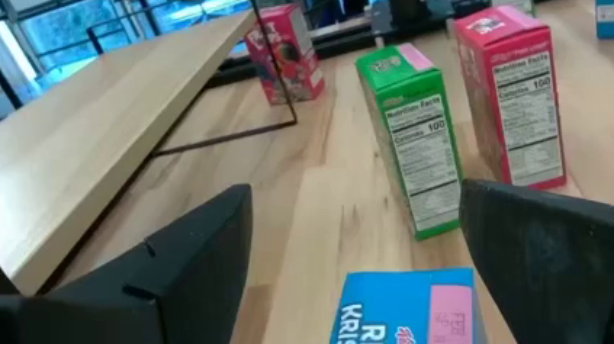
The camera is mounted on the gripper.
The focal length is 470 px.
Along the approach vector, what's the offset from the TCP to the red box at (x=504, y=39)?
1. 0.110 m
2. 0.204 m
2

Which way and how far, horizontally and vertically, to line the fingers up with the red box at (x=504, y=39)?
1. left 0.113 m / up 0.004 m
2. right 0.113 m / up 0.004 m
2

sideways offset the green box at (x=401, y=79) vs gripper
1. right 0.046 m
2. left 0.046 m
1

